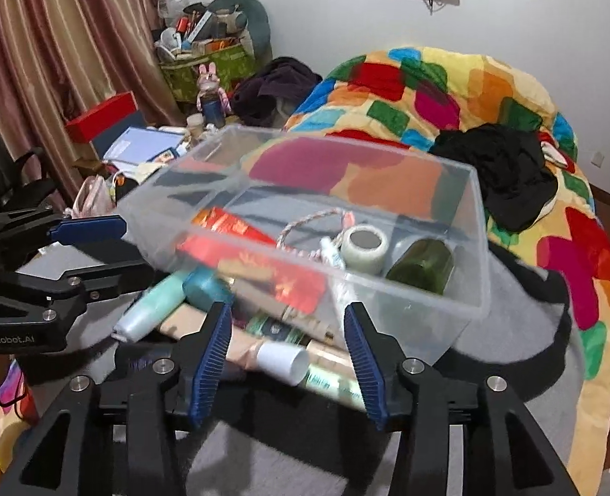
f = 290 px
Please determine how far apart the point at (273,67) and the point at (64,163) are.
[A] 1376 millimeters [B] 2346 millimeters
[A] 1376 millimeters
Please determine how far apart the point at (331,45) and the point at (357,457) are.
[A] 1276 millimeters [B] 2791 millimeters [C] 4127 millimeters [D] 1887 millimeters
[D] 1887 millimeters
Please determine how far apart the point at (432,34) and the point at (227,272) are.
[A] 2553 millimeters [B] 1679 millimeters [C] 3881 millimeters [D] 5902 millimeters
[B] 1679 millimeters
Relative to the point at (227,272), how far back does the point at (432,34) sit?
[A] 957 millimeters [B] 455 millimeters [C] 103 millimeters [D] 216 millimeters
[A] 957 millimeters
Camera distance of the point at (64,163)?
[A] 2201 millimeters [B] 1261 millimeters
[B] 1261 millimeters
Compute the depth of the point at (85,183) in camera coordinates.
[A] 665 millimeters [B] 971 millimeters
[A] 665 millimeters
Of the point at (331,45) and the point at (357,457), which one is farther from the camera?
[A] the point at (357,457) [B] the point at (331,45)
[B] the point at (331,45)
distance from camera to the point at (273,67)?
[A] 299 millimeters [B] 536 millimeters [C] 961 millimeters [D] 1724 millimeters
[C] 961 millimeters
